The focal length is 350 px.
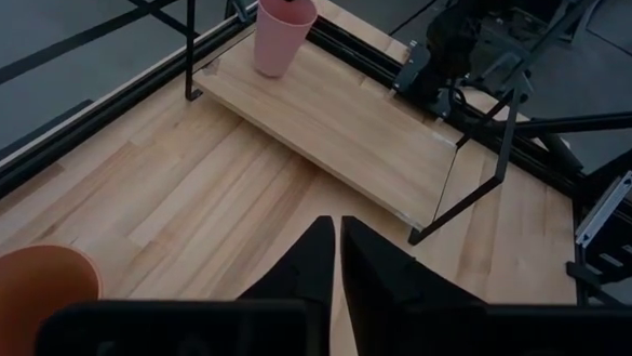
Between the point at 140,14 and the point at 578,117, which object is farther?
the point at 140,14

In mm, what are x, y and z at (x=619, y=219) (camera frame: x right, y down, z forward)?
(594, 81, 692)

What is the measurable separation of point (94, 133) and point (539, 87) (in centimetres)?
330.8

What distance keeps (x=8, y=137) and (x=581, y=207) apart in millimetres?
1819

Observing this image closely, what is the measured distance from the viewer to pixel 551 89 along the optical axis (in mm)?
2928

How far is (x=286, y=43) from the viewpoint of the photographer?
47.4cm

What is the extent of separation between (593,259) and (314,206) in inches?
25.90

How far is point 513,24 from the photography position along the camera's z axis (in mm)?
2514

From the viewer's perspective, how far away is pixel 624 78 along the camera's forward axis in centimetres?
362.6

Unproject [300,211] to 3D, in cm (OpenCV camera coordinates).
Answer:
(-2.1, 4.7, 48.8)

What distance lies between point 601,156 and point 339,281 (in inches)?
25.93

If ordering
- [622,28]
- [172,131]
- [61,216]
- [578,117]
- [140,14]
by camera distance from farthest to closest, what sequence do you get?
[622,28], [140,14], [578,117], [172,131], [61,216]

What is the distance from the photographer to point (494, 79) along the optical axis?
8.588 feet

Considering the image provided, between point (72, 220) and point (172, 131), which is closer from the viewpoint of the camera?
point (72, 220)

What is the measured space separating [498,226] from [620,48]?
474.0 cm

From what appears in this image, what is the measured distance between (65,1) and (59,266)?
2121 mm

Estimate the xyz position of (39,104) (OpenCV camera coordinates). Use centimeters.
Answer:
(-115.6, -30.7, 141.7)

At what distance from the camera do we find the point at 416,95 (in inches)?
27.29

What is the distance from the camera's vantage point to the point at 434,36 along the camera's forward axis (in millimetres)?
620

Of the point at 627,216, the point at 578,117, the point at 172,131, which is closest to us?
the point at 172,131

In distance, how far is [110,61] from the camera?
1.665 metres

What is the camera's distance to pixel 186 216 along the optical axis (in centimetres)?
43.0

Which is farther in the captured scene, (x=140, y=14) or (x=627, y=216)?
(x=140, y=14)
